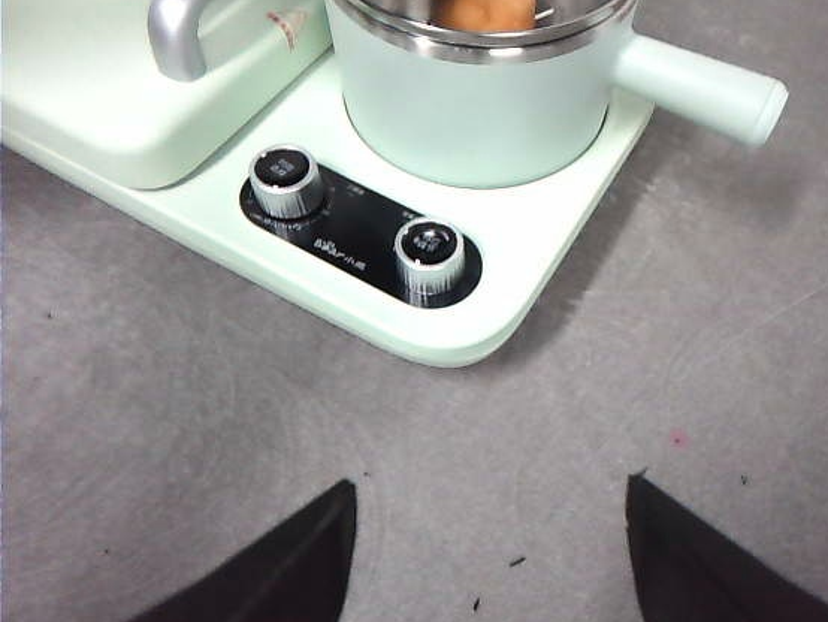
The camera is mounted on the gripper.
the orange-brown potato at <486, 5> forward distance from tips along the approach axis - 249 millimetres
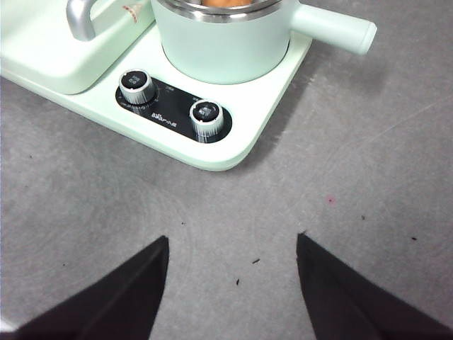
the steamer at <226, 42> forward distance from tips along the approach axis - 225 millimetres
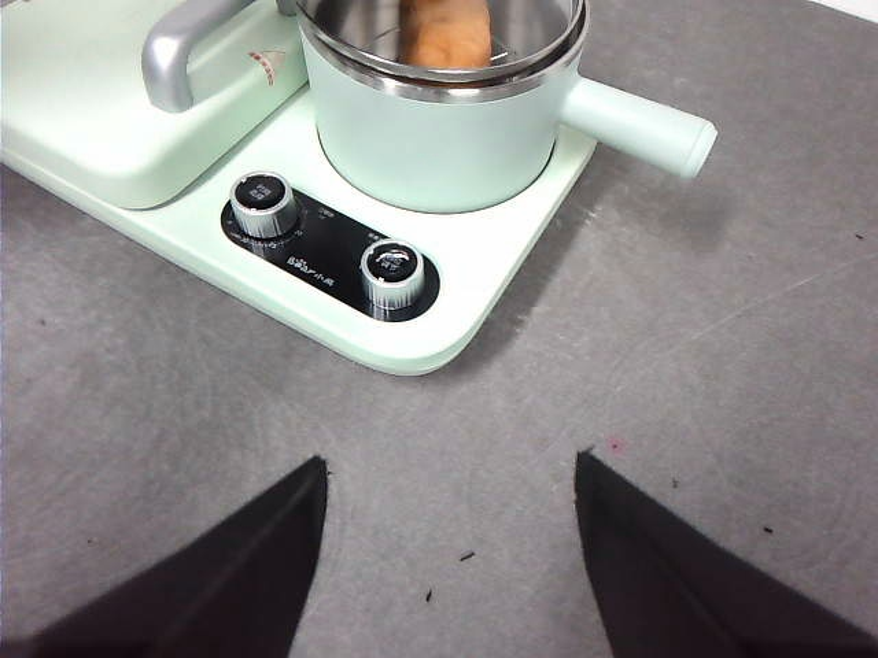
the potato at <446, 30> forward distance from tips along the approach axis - 258 millimetres
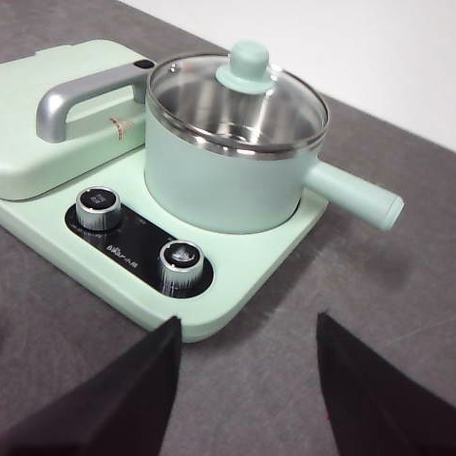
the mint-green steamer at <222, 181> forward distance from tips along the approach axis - 219 millimetres
